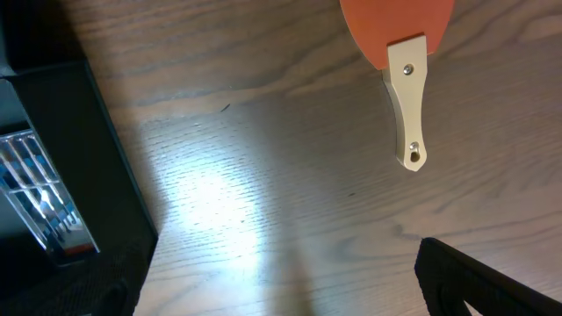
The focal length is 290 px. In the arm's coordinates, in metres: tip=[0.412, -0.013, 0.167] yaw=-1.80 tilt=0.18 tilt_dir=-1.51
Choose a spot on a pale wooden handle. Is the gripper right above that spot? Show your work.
Pale wooden handle: at (408, 114)
Where the gripper would land: (246, 123)
Gap right in the picture: about 0.148 m
Gap up in the picture: about 0.009 m
Picture right, in the arm's axes = (cos(yaw), sin(yaw)) = (cos(-1.80), sin(-1.80)) = (-0.227, -0.974)
Picture up, in the arm's axes = (-sin(yaw), cos(yaw)) = (0.974, -0.227)
Move = gap right * picture right + gap up * picture up = 0.148 * (-0.227, -0.974) + 0.009 * (0.974, -0.227) = (-0.025, -0.146) m
Goal = tip + move = (0.412, -0.013) + (-0.025, -0.146) = (0.387, -0.159) m
Length of the move = sqrt((-0.025)^2 + (-0.146)^2) = 0.148 m
Lined up (within 0.02 m)? 0.148 >= 0.02, so no
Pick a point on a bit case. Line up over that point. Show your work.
Bit case: at (39, 197)
Where the gripper would land: (246, 123)
Gap right in the picture: about -0.183 m
Gap up in the picture: about -0.059 m
Picture right, in the arm's axes = (cos(yaw), sin(yaw)) = (cos(-1.80), sin(-1.80)) = (-0.227, -0.974)
Picture up, in the arm's axes = (-sin(yaw), cos(yaw)) = (0.974, -0.227)
Move = gap right * picture right + gap up * picture up = -0.183 * (-0.227, -0.974) + (-0.059) * (0.974, -0.227) = (-0.016, 0.192) m
Goal = tip + move = (0.412, -0.013) + (-0.016, 0.192) = (0.396, 0.179) m
Length of the move = sqrt((-0.016)^2 + 0.192^2) = 0.193 m
Lined up before moving (within 0.02 m)? 0.193 >= 0.02, so no
